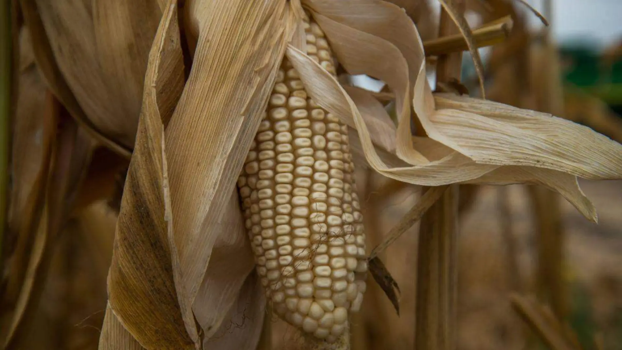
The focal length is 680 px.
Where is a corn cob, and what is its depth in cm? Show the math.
Pixel: (304, 206)
Opposite edges: (304, 19), (317, 336)
Size in the image = sqrt((317 - 304)**2 + (336 - 19)**2) = 317 px
True size ~ 14.9 cm
Distance = focal length * true size / size in the image = 680 * 14.9 / 317 = 32.0 cm
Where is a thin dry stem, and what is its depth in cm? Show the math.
Pixel: (478, 38)
Opposite edges: (425, 51), (511, 27)
Size in the image = sqrt((511 - 425)**2 + (51 - 27)**2) = 89 px
True size ~ 5.1 cm
Distance = focal length * true size / size in the image = 680 * 5.1 / 89 = 39.0 cm
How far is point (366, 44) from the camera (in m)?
0.36
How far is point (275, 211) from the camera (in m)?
0.32
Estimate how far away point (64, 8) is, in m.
0.36
